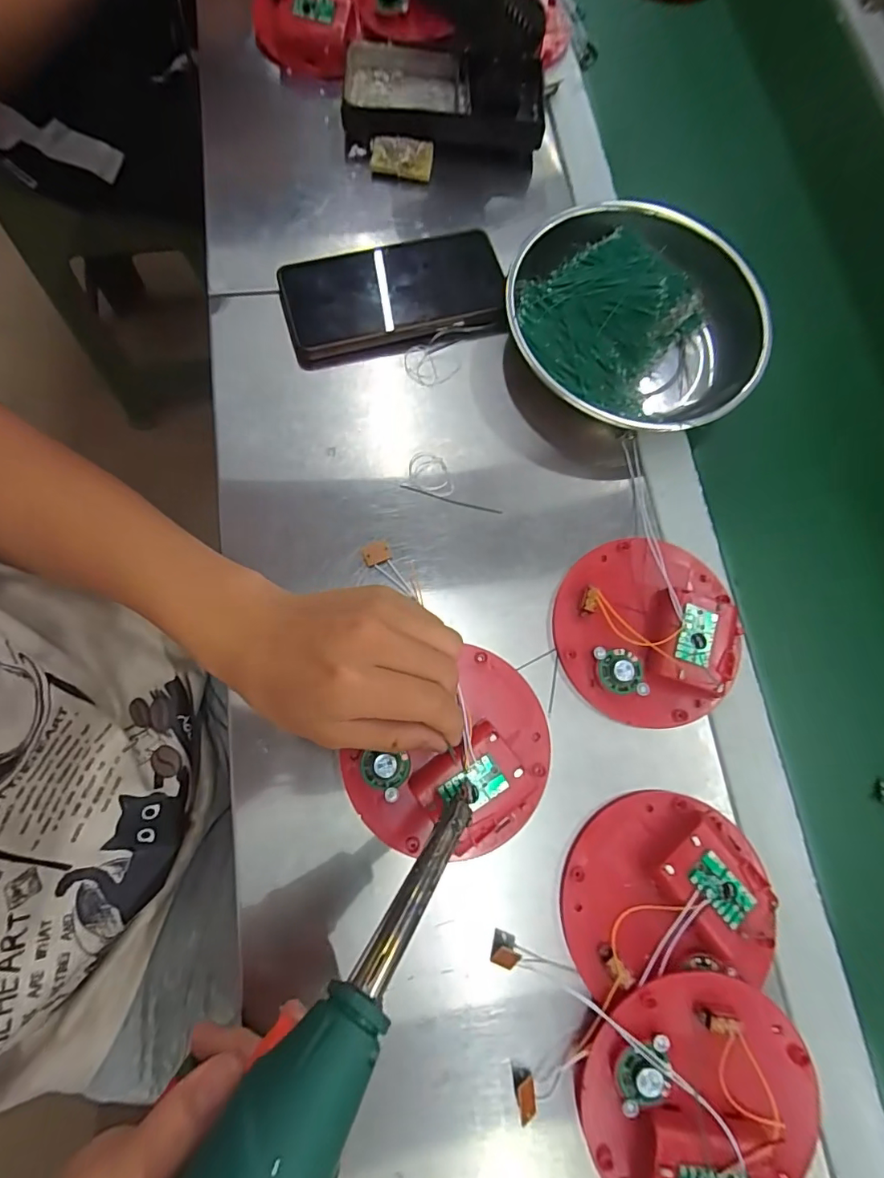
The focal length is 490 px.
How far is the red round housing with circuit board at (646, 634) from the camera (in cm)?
31.7
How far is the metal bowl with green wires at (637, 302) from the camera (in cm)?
37.1
